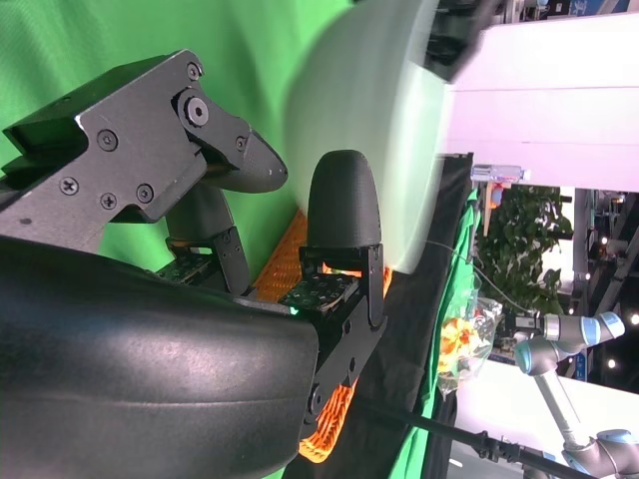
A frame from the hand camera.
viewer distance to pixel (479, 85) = 248.8 cm.
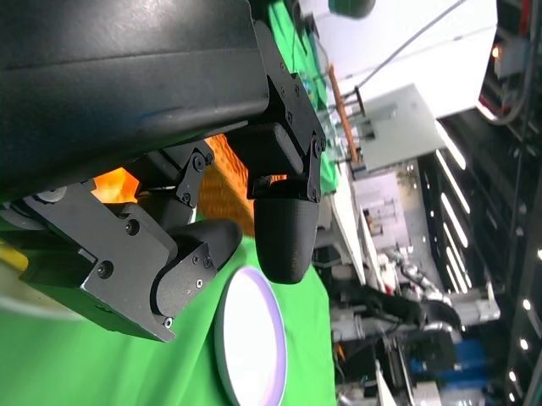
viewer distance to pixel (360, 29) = 200.4 cm.
